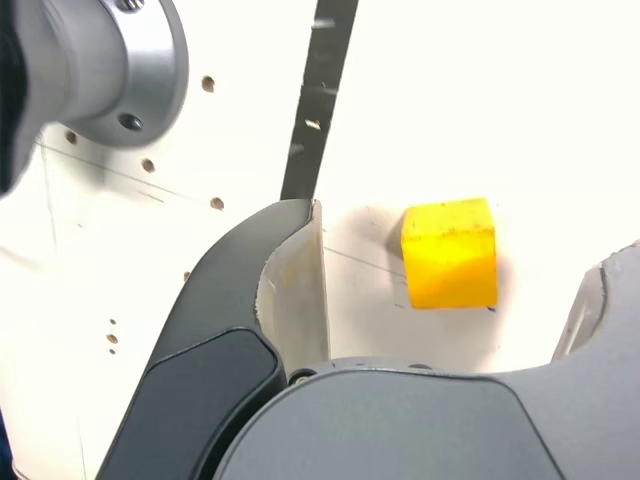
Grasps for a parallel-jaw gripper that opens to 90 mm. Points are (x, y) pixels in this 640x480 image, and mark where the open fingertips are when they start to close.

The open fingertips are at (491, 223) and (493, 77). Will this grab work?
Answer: No

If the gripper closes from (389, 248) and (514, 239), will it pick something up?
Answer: Yes

